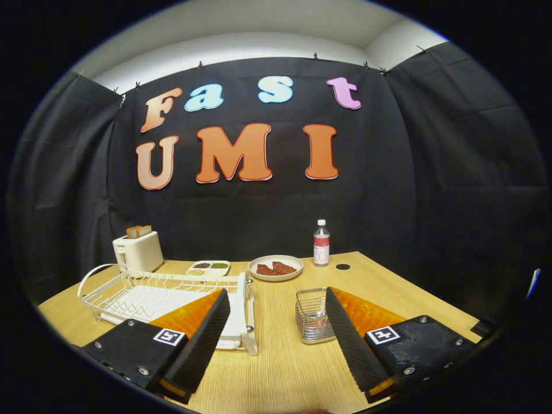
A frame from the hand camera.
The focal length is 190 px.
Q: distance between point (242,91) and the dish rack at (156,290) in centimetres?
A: 105.0cm
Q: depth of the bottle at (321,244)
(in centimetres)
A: 64.2cm
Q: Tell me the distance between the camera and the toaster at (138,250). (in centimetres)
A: 49.1cm
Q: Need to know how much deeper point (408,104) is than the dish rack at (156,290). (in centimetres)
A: 27.2cm
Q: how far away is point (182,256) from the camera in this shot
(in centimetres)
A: 81.2cm
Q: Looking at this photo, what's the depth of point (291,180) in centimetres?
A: 80.8cm
